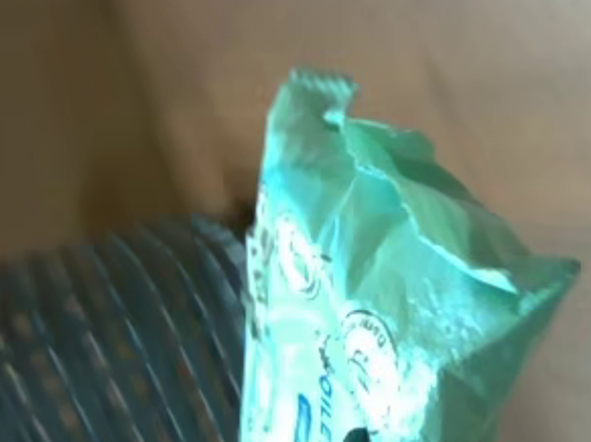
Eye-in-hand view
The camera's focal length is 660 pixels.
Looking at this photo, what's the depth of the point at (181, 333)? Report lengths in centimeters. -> About 44.7 centimeters from the camera.
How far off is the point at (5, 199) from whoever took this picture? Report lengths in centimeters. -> I'd estimate 83.4 centimeters.
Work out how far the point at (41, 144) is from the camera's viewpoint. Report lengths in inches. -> About 33.1 inches.
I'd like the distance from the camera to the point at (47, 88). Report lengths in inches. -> It's about 33.1 inches away.
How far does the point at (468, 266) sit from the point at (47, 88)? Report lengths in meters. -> Roughly 0.838 meters in a straight line.
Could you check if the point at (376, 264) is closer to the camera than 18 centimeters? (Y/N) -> Y
